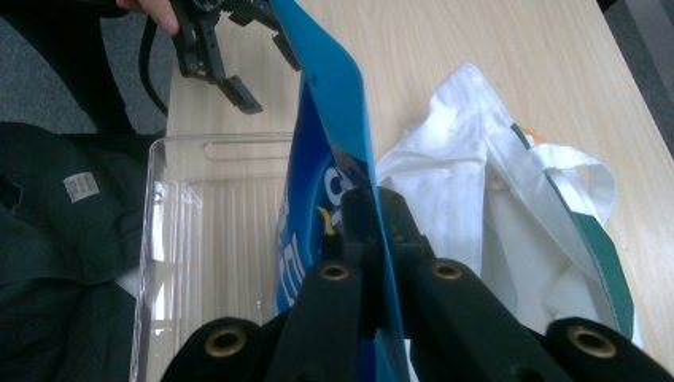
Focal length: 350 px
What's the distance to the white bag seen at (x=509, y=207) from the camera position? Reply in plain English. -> Maybe 34.3 cm.
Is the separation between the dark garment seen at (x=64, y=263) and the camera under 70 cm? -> yes
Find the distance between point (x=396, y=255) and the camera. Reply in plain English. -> Somewhere near 8.0 cm.
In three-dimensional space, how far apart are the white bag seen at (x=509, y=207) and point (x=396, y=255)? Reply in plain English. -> approx 30.7 cm
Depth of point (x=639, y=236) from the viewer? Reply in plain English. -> Somewhere near 38.1 cm.
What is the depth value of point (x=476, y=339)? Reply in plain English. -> It's 5.3 cm away.
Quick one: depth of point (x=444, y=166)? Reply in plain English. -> 29.0 cm or so.
